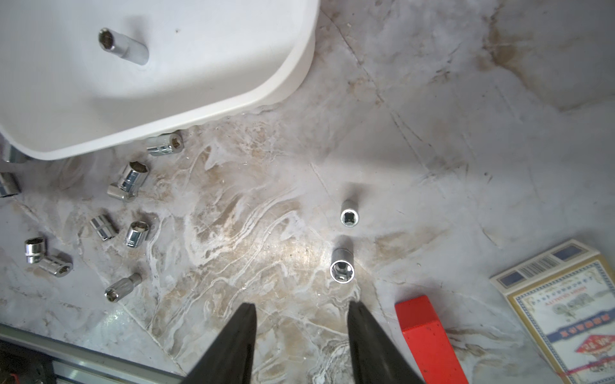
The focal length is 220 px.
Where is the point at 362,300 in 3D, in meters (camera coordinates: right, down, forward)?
(0.054, 0.092, 0.195)

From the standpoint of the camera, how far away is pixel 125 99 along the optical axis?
20.1 cm

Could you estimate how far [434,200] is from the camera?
0.548 ft

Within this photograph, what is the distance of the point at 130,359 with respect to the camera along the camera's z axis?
0.274 m

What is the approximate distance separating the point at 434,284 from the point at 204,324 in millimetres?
235

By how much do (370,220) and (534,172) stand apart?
0.116 metres

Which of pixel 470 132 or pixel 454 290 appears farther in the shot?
pixel 454 290

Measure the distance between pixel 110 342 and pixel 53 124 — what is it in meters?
0.257

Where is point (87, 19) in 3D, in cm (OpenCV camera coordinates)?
(-19.3, -14.3, 19.2)

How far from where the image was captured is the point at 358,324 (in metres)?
0.081

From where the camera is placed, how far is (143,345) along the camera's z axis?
265mm

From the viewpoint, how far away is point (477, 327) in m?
0.178

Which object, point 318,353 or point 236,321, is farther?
point 318,353

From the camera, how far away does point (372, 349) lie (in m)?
0.067

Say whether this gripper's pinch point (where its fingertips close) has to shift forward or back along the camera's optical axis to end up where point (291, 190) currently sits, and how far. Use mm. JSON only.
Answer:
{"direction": "forward", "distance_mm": 93}

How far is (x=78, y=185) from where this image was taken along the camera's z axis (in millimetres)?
236

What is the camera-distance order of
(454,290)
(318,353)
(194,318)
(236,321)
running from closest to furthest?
1. (236,321)
2. (454,290)
3. (318,353)
4. (194,318)

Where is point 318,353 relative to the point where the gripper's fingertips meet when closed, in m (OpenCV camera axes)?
(0.015, 0.101, 0.120)

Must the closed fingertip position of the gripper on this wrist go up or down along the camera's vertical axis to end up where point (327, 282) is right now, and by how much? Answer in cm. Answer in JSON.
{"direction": "down", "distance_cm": 2.8}

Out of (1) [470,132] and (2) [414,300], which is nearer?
(1) [470,132]

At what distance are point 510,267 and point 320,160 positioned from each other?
0.542 feet

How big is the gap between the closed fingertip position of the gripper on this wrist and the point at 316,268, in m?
0.105

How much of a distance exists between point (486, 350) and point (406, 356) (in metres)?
0.063

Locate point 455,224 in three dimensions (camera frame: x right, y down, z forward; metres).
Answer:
(0.118, 0.025, 0.167)

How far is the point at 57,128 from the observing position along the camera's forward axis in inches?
6.90

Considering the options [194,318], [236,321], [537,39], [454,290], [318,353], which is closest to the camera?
[236,321]

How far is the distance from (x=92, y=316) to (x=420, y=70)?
1.429 ft
